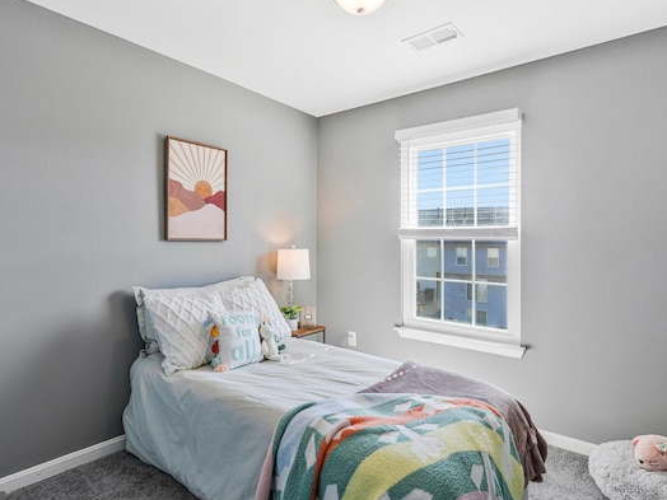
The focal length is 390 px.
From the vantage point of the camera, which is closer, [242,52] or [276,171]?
[242,52]

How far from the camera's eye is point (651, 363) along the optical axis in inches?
92.1

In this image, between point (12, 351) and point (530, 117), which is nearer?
point (12, 351)

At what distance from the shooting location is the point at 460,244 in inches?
121

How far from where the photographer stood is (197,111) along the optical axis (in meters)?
2.84

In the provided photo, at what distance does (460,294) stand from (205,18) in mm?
2527

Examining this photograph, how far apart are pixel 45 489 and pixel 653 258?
3.57 m

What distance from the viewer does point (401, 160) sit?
332 cm

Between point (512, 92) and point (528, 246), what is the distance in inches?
42.9

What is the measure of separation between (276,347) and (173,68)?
2.02 meters

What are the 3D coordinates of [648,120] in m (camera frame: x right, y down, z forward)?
(1.83, -0.76, 2.34)

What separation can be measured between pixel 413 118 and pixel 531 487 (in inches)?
104

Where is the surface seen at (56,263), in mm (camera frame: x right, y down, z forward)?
(-1535, 78, 2148)

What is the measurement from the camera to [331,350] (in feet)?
8.28

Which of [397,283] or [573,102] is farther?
[397,283]

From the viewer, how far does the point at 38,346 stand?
6.88 feet

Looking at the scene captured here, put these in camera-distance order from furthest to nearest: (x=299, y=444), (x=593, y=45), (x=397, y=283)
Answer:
(x=397, y=283) → (x=593, y=45) → (x=299, y=444)

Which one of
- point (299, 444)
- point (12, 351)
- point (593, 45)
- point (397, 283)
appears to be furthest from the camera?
point (397, 283)

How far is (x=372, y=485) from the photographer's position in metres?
1.18

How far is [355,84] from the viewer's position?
3085mm

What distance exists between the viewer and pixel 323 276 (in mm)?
3844

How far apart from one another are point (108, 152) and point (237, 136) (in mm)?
1018

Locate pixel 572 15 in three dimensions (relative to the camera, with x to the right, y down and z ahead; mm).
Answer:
(1302, -1280, 2180)
